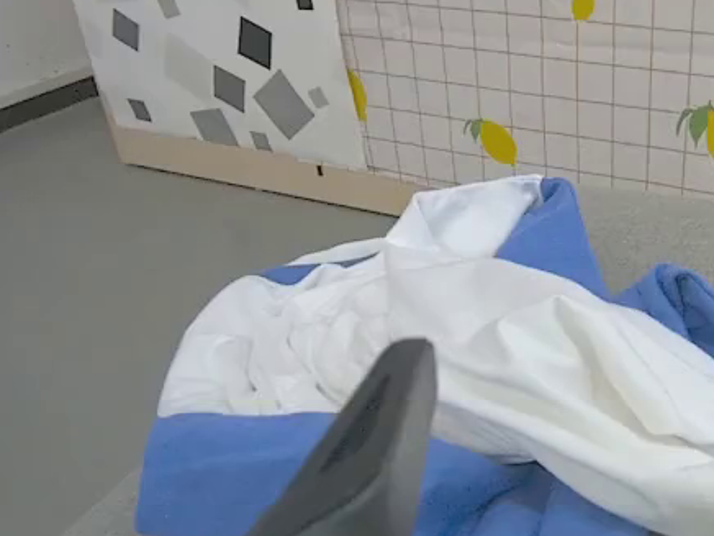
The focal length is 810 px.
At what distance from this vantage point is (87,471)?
955 mm

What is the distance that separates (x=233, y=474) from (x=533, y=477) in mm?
98

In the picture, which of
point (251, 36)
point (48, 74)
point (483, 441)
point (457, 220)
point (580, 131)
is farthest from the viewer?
point (48, 74)

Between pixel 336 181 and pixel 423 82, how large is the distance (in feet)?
0.87

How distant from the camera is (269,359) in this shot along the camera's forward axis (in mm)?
385

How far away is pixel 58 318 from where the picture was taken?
125.4 centimetres

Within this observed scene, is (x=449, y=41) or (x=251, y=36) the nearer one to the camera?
(x=449, y=41)

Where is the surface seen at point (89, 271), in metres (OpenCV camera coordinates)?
(-0.400, 0.006, 1.364)

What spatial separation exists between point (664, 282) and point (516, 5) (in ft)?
2.55

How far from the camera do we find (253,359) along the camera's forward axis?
389 millimetres

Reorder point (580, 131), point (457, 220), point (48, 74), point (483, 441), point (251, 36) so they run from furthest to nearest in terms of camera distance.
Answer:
point (48, 74), point (251, 36), point (580, 131), point (457, 220), point (483, 441)

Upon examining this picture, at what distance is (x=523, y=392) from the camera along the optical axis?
25.3 centimetres

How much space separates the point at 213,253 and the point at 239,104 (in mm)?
251

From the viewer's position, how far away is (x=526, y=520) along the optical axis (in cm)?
24.8

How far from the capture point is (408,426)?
0.314ft

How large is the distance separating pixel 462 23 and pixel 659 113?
0.29 metres

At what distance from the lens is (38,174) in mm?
1746

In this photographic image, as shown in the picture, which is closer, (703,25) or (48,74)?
(703,25)

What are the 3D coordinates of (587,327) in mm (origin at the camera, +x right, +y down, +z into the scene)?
(73, 18, 251)

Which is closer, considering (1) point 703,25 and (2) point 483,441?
(2) point 483,441

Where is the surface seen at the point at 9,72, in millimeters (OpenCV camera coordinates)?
(-714, -411, 1915)

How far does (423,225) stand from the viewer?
39.1 cm

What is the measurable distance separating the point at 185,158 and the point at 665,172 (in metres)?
0.88
